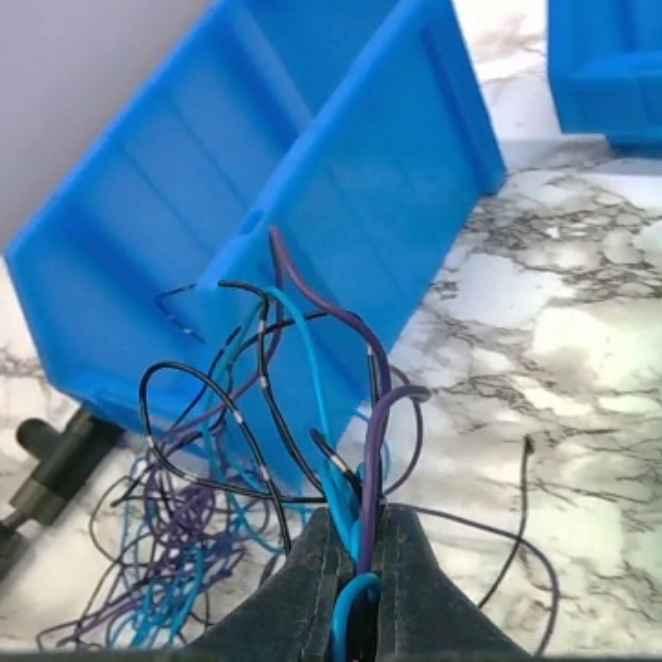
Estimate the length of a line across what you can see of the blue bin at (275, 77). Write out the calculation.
True span ≈ 23.7 cm
Edge pixels: (9, 268), (484, 109)
Span in the image = sqrt((484 - 9)^2 + (268 - 109)^2) = 501 px
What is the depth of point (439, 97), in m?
0.331
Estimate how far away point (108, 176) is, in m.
0.350
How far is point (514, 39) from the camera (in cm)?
45.3
